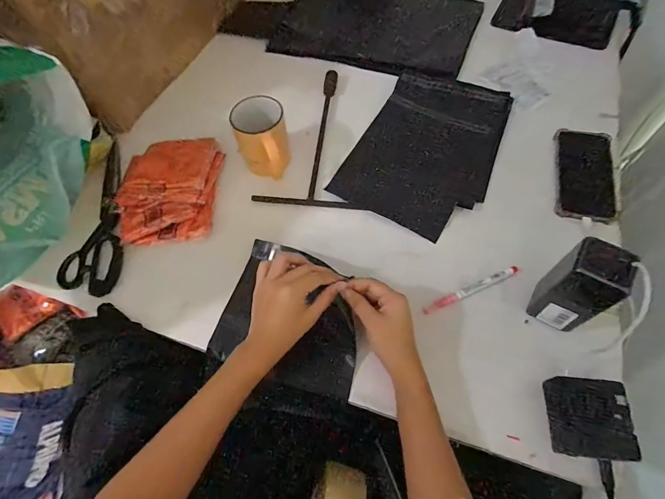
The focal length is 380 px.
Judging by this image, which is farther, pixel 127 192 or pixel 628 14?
pixel 628 14

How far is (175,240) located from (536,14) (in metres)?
0.79

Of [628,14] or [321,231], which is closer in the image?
[321,231]

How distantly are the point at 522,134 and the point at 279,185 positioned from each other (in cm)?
40.6

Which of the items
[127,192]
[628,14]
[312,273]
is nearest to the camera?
[312,273]

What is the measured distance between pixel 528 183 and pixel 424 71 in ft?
0.97

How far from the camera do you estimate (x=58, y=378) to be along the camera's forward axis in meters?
0.79

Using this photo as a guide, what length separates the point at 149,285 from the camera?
0.53 m

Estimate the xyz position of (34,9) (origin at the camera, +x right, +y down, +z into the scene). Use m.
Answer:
(-0.389, -0.314, 0.493)

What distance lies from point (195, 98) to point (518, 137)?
0.66 m

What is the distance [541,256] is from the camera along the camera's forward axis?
52.3cm

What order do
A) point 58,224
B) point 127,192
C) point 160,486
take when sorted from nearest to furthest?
1. point 160,486
2. point 58,224
3. point 127,192

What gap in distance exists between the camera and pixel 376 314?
0.44 metres

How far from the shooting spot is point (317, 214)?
57.0cm

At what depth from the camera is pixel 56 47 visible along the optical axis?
52.7 centimetres

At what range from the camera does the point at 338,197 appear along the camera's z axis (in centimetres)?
59.0

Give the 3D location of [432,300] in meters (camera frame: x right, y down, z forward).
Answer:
(0.131, 0.067, 0.502)

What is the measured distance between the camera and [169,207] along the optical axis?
0.56 metres

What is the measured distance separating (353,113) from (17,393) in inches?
33.81

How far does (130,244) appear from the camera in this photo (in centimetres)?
55.2

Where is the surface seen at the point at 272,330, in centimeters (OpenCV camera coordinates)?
(-6.5, 8.6, 40.8)

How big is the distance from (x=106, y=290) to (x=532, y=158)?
0.66 meters
